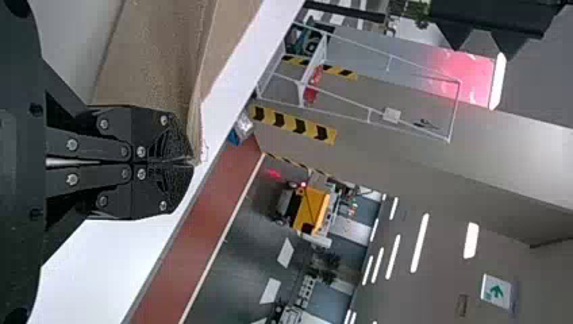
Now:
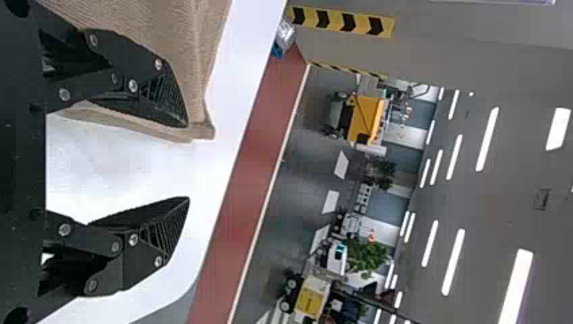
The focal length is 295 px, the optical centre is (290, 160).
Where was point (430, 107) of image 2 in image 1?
[375, 205]
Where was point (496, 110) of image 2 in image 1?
[427, 216]
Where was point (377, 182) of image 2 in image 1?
[321, 275]
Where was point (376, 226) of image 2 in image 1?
[316, 323]
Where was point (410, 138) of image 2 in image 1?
[355, 233]
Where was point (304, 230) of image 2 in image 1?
[239, 321]
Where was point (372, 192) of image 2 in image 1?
[315, 285]
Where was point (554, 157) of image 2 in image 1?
[469, 265]
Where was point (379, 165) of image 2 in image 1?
[324, 257]
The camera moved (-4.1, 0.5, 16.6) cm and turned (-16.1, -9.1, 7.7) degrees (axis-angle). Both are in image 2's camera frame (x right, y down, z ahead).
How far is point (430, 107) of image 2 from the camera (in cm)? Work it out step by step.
Same point in image 1: (375, 205)
Lens distortion: small
Without the rotation = (375, 205) rotated by (16.1, 9.1, -7.7) degrees = (429, 106)
Parallax in x = 429 − 430 = -1 px, too small to triangulate
Depth by eye ≈ 1321.7 cm
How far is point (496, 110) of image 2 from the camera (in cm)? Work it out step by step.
Same point in image 1: (427, 216)
Lens distortion: small
Without the rotation = (427, 216) rotated by (16.1, 9.1, -7.7) degrees = (489, 110)
Parallax in x = 489 − 496 = -7 px, too small to triangulate
Depth by eye ≈ 557.8 cm
